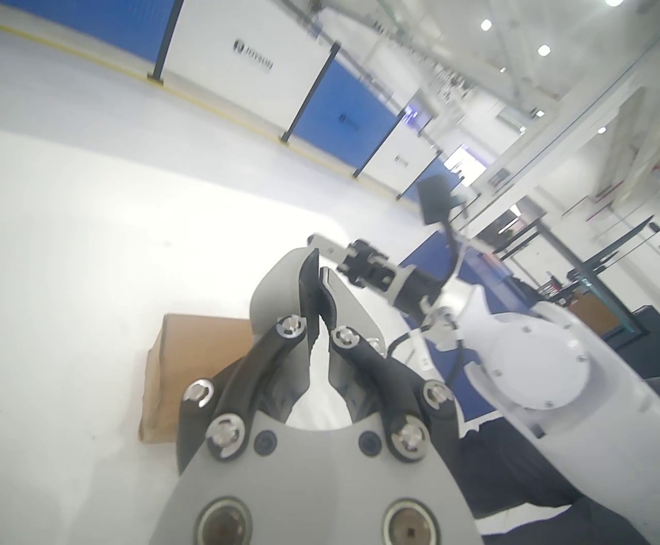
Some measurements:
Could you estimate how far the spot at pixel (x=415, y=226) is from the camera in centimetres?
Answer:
About 448 cm from the camera.
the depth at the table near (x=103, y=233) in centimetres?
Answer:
29 cm, roughly.
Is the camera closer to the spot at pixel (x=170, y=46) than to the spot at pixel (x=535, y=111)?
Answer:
yes
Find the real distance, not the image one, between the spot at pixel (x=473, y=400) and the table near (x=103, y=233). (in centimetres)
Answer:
72 cm
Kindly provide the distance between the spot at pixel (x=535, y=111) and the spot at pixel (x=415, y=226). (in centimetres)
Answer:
The distance is about 370 cm.
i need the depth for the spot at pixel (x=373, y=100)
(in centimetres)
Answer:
Looks like 309 cm.
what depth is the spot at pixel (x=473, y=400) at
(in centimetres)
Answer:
Its depth is about 52 cm.
